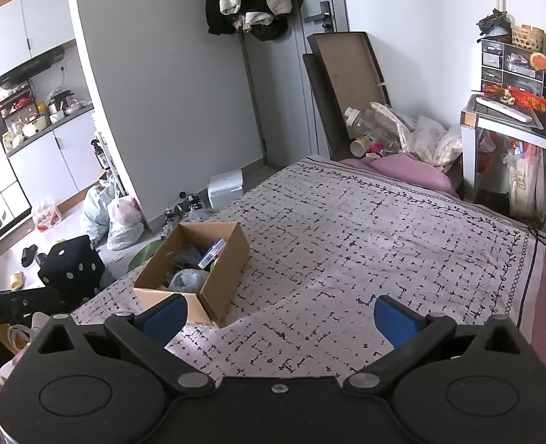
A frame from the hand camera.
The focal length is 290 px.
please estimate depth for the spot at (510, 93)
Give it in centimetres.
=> 55.2
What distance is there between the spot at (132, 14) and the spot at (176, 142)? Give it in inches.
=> 30.5
